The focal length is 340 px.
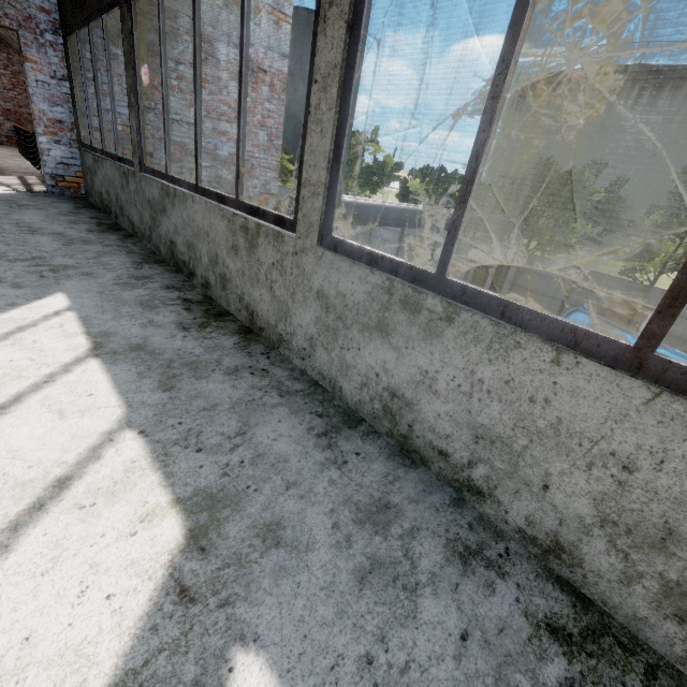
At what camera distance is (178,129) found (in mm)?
6793

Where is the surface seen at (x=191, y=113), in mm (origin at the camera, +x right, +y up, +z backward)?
(-3018, 4574, -6824)

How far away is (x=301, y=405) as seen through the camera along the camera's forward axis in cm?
193

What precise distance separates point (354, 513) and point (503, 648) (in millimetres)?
604

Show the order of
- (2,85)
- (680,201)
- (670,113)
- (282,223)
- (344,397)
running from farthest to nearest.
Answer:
(670,113) → (680,201) → (2,85) → (282,223) → (344,397)

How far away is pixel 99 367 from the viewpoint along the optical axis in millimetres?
1916

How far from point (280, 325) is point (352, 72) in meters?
1.45

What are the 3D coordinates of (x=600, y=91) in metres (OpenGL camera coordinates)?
(46.64, 45.66, -62.31)

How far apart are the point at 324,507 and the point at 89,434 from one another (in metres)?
1.07

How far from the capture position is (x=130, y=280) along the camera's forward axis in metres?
3.12

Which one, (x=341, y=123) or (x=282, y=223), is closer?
(x=341, y=123)

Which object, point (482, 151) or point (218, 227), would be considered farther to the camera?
point (218, 227)

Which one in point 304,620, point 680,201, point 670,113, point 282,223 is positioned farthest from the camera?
point 670,113

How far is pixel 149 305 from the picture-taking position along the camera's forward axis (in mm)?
2730

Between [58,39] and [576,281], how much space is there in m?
20.7

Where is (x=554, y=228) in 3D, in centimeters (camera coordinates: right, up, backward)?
(1245, 681, -2028)

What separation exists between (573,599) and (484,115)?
1.73m

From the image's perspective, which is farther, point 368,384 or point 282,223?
point 282,223

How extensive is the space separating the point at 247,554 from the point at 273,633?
0.25 meters

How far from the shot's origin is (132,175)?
4.07 metres

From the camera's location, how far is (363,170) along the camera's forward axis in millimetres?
29703

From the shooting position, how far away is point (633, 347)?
1.03 meters

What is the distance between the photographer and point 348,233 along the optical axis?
95.0 ft
